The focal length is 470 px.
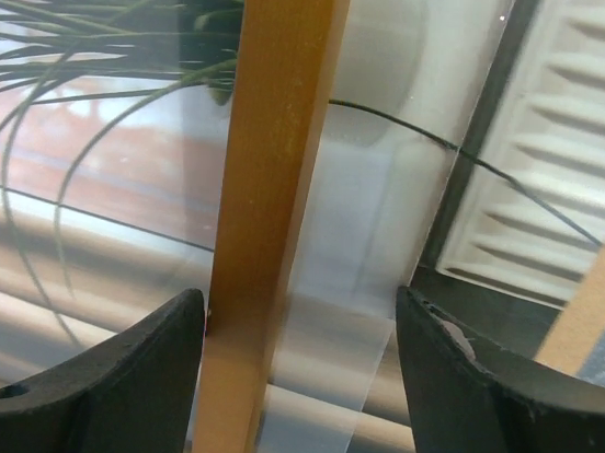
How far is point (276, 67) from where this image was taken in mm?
111

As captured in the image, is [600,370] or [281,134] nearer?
[281,134]

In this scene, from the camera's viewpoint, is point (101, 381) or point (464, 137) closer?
point (101, 381)

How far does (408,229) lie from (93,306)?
0.406 feet

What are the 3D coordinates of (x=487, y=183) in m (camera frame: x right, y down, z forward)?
(0.050, -0.012, 0.129)

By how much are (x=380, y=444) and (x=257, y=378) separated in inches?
2.59

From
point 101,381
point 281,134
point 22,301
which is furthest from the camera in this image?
point 22,301

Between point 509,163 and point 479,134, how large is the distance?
0.011 metres

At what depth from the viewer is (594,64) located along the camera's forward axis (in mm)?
112

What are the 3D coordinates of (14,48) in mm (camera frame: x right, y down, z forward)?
(-86, -53, 143)

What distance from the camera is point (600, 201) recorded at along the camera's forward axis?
0.125m

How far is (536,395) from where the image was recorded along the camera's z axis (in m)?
0.069

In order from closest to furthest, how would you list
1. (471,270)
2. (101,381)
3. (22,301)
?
(101,381)
(471,270)
(22,301)

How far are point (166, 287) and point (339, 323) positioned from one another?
0.208 feet

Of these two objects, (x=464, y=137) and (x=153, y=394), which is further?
(x=464, y=137)

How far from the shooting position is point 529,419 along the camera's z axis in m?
0.060

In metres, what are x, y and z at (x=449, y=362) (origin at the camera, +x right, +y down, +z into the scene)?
(0.029, 0.027, 0.092)

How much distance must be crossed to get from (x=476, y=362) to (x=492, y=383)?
1.1cm

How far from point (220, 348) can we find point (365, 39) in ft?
0.322

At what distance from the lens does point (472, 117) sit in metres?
0.123

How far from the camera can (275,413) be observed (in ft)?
0.611

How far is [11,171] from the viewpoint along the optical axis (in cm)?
16.2

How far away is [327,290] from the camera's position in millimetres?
155
